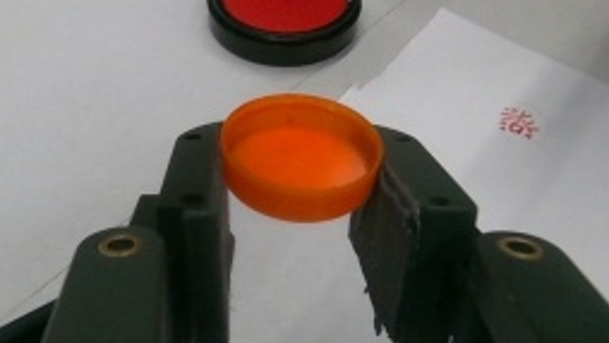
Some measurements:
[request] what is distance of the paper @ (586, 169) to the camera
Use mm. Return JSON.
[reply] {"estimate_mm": 195}
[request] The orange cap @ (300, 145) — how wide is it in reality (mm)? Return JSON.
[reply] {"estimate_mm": 25}
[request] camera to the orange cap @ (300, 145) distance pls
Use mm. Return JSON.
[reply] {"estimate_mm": 84}
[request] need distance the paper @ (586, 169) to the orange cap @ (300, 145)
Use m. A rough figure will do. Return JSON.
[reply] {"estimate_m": 0.16}
